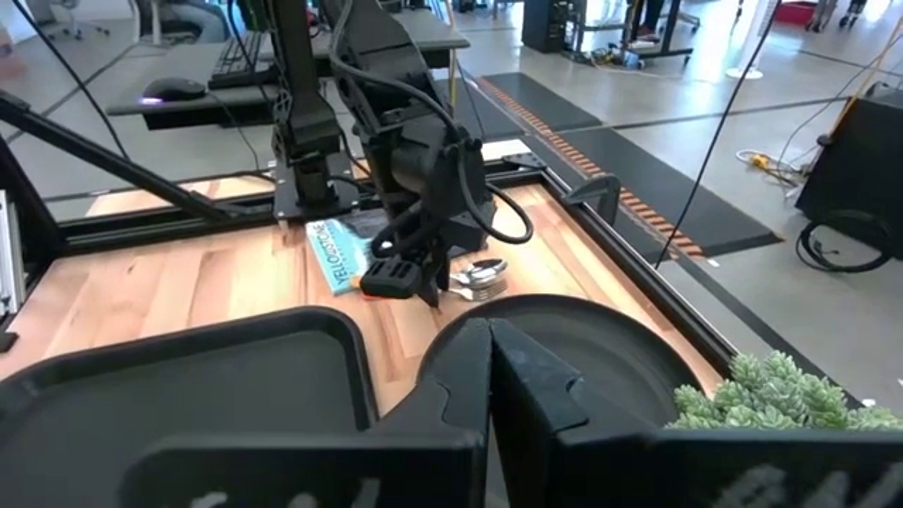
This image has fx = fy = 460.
[request] If the robot pushed the fork at column 466, row 295 sideways toward the plant at column 776, row 397, would it push to the right or left, as seen by the camera?
[reply] Right.
[request] Measuring each object's horizontal distance from the right edge of the image, which is closer, the plant at column 776, row 397 or the fork at column 466, row 295?
[reply] The plant.
